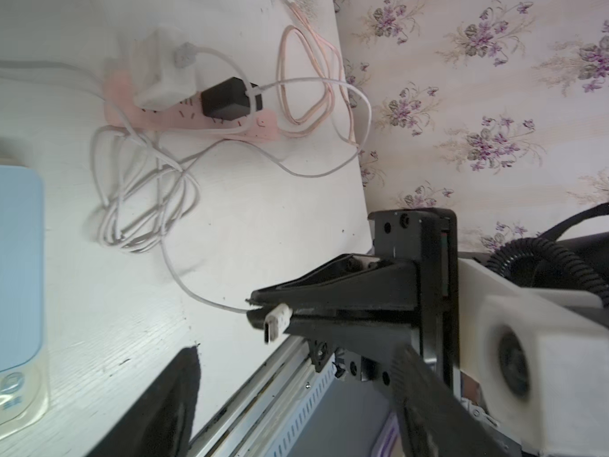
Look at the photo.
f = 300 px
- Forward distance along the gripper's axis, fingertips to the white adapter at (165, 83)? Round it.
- 8 in
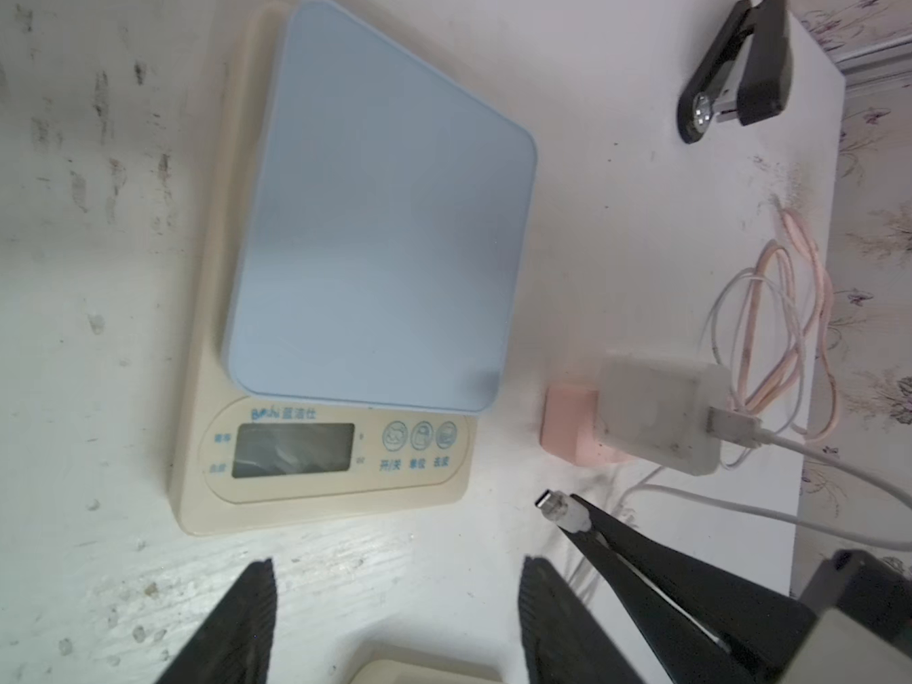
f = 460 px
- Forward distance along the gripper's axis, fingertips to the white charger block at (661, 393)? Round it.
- 5 in
